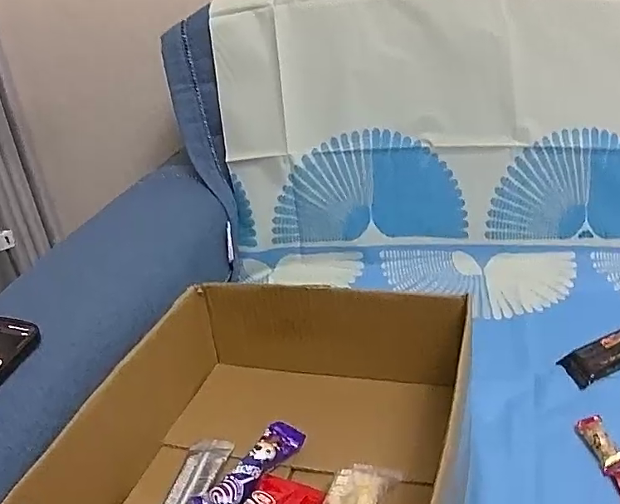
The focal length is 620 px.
> Distance from camera to the spot at pixel (387,145): does it exceed 0.4m? (Y/N)
Y
> In this picture, how far from the camera is the spot at pixel (422,485)?
roughly 0.477m
> how far away is the spot at pixel (146,407) from the camera in this shot
roughly 0.544m
> How far off is the spot at pixel (36,419) from whoever took this picture?
roughly 0.449m
